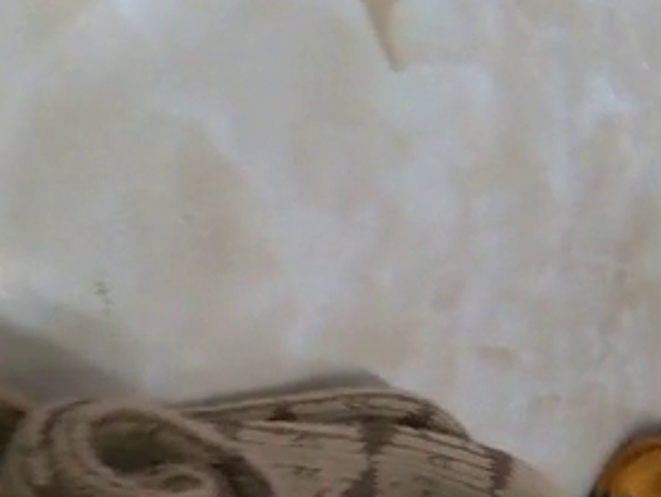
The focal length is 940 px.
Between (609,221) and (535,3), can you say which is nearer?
(535,3)

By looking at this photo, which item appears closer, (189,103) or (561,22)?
(189,103)

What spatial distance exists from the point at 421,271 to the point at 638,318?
12.8 cm

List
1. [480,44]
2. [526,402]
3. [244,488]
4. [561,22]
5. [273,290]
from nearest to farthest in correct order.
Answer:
[244,488], [273,290], [480,44], [561,22], [526,402]

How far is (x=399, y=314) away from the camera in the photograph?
19.2cm

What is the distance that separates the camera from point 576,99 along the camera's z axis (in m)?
0.22

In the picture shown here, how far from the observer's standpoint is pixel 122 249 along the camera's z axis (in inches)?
5.17

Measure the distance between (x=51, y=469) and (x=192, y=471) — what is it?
1.7cm

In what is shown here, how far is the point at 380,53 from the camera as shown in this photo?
0.538 ft

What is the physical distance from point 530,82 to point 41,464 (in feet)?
0.46

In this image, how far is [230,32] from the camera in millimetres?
137

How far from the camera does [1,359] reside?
0.393ft

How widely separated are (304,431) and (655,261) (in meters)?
0.17

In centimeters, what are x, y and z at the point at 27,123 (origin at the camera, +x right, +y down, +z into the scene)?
(-3.7, -1.5, 11.5)

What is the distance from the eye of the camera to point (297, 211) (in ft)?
0.52

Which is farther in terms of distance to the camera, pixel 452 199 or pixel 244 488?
pixel 452 199

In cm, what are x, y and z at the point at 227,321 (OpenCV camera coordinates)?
(-1.7, 1.2, 15.3)

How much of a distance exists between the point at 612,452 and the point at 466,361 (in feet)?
0.40

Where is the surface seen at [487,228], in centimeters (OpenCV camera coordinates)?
(3.3, -0.4, 20.8)

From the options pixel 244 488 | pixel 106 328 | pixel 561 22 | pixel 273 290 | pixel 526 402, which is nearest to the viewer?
pixel 244 488

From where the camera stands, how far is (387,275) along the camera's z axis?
0.605ft

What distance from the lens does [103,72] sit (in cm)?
12.2
